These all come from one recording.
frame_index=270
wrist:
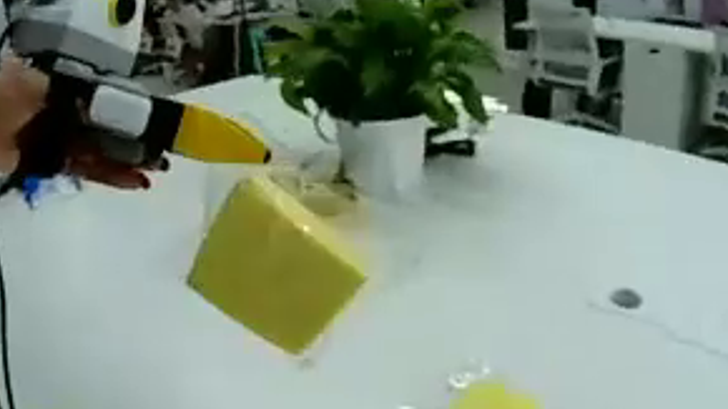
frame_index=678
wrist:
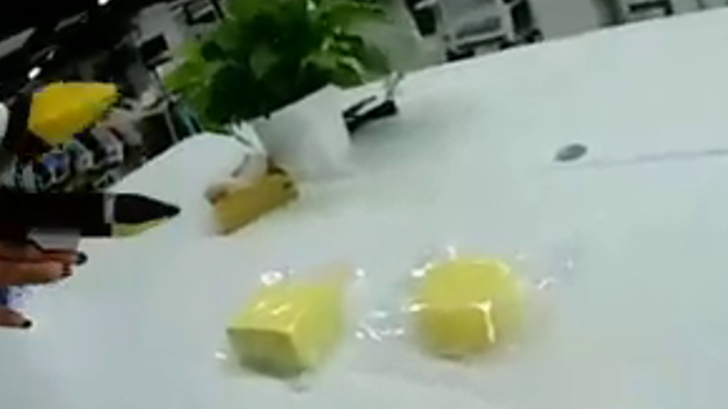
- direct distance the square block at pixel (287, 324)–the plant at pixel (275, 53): 47.7 cm.
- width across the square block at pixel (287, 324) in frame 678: 10.1 cm.
